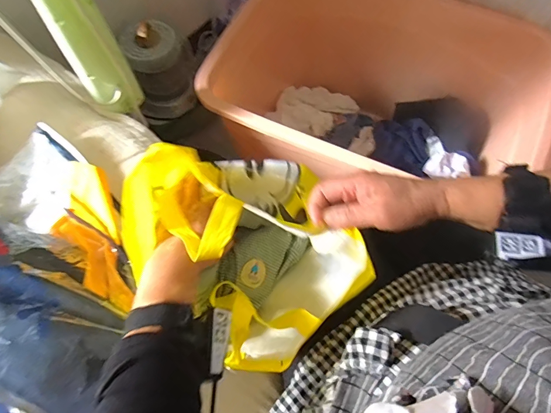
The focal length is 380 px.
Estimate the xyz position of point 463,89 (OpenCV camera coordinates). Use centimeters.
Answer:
(53.9, -33.4, 108.7)

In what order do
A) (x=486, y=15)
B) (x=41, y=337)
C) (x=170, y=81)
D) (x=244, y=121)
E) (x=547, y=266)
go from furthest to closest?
(x=170, y=81) > (x=486, y=15) > (x=244, y=121) > (x=41, y=337) > (x=547, y=266)

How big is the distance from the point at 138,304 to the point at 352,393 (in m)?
0.208

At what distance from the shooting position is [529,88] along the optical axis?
3.143 ft

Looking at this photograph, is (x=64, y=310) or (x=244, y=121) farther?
(x=244, y=121)

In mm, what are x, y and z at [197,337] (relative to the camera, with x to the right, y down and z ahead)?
(-74, 124, 358)

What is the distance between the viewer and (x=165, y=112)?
4.162 ft

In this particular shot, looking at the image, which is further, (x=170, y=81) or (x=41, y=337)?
(x=170, y=81)

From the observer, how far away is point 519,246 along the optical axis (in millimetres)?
343

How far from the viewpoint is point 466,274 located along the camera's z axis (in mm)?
483

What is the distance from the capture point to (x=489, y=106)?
1075mm

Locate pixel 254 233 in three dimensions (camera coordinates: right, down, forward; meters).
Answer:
(-0.028, 0.036, 0.507)

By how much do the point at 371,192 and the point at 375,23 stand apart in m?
0.849

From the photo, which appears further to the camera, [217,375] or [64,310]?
[64,310]

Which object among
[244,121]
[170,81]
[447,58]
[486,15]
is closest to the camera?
[244,121]

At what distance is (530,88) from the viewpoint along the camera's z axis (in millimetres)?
953

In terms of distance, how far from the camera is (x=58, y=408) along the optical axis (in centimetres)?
41.7

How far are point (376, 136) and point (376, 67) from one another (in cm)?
26.9

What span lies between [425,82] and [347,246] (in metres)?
0.923

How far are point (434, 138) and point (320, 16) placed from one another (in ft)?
1.568

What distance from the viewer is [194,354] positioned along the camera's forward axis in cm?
34.7

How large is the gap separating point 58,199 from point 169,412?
0.445m

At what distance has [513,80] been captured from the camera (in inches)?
38.44
